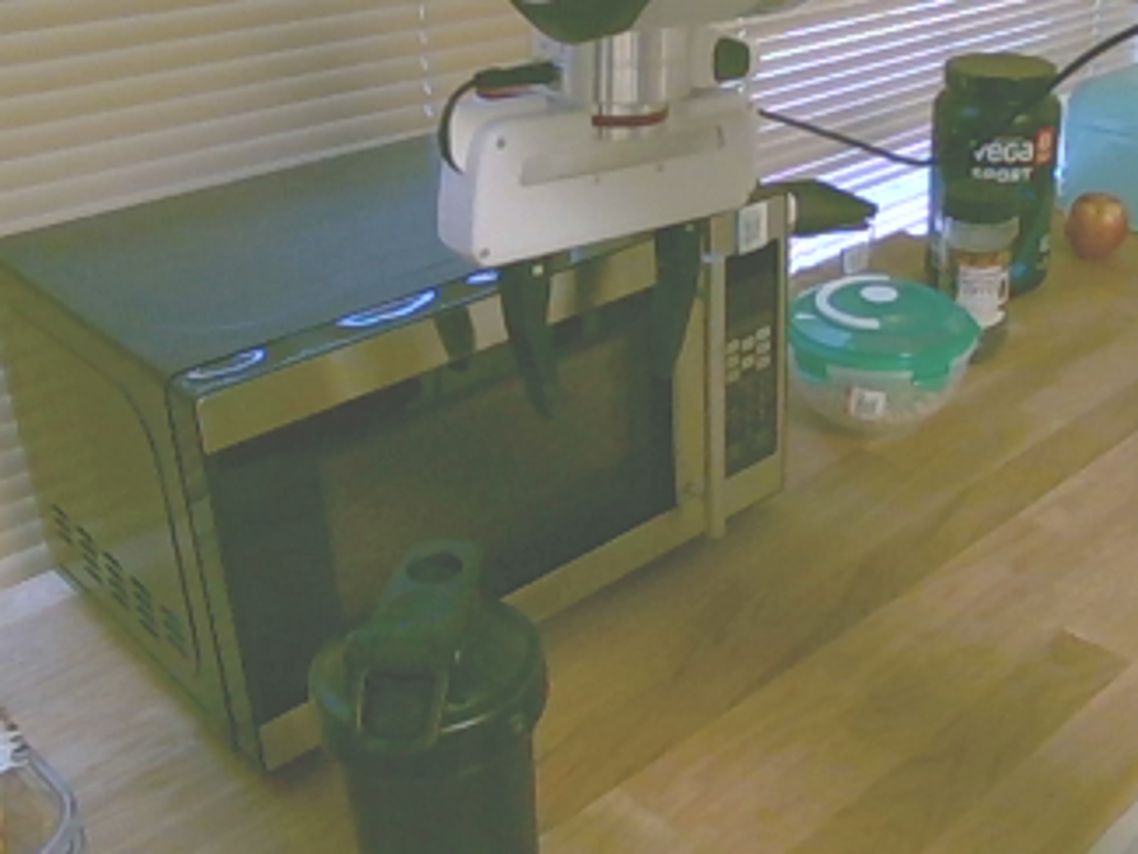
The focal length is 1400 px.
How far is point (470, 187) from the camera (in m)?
0.685
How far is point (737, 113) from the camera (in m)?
0.785
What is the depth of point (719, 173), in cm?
79.5
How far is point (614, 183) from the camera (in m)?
0.744
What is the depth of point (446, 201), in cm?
70.1
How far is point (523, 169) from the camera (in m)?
0.703
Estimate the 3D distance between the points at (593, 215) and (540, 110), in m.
0.068
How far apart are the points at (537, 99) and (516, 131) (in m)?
0.029
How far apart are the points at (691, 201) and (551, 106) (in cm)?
11.5
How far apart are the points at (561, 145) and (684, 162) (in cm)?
8.6
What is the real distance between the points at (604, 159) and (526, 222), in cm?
5.7
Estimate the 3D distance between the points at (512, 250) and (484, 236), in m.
0.021
